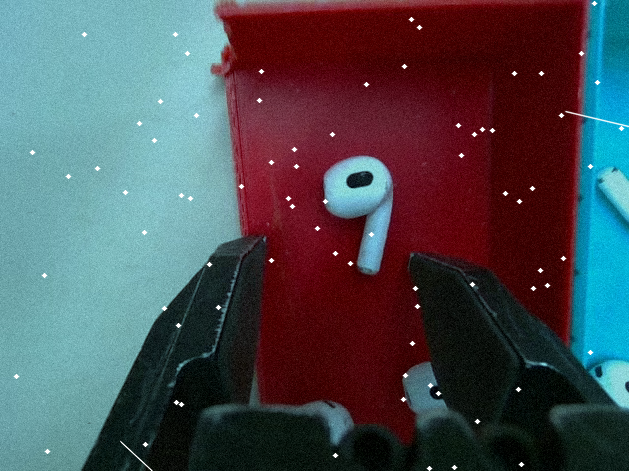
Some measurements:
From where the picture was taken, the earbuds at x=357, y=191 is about 9 centimetres away.
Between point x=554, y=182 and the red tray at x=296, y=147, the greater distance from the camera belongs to the red tray at x=296, y=147.
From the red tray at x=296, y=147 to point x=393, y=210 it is 3 centimetres.
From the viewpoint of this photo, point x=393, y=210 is 11 centimetres away.
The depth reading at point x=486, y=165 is 11 centimetres.
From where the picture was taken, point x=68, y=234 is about 11 centimetres away.
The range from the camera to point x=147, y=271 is 11 centimetres.
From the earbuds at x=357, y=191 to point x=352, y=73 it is 3 centimetres.
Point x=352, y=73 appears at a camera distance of 10 centimetres.
